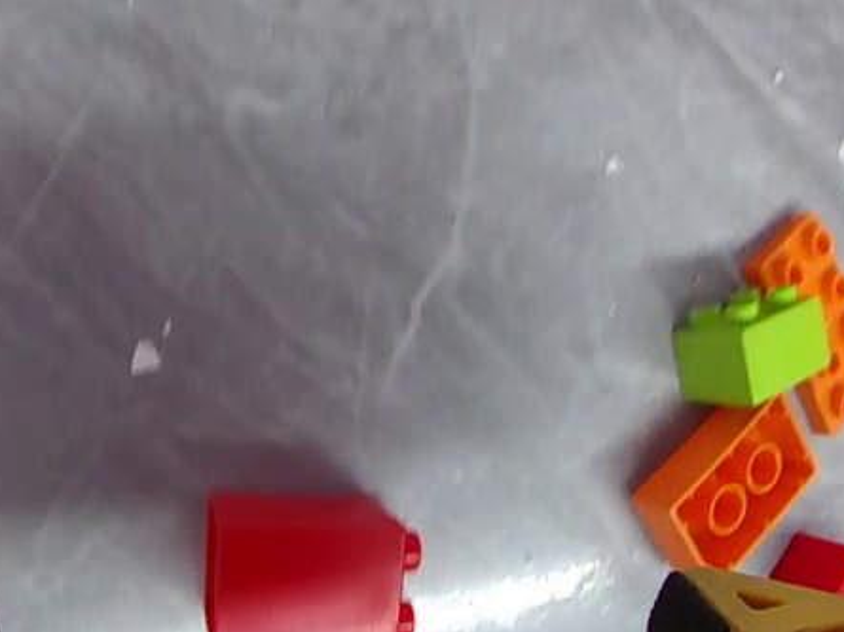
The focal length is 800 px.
Q: If the orange brick seen at (738, 473) tows the red lego seen at (306, 568) behind it, which way is the pair heading in the image, right or left?
A: right
Q: Dragging a cursor across the photo from the left edge to the right edge, which would it pass first, the light green studded plastic brick seen at (742, 348) or the red lego seen at (306, 568)?
A: the red lego
Q: Would moving the gripper left in the camera's view bring it closer to the light green studded plastic brick seen at (742, 348)?
A: no
Q: Were the photo printed and hung upside down on a wall, which of the light green studded plastic brick seen at (742, 348) or the red lego seen at (306, 568) would be seen nearer the floor?
A: the light green studded plastic brick
Q: If a horizontal line swept up the image from its bottom edge, which would it touch first, the light green studded plastic brick seen at (742, 348) or the orange brick seen at (738, 473)?
A: the orange brick
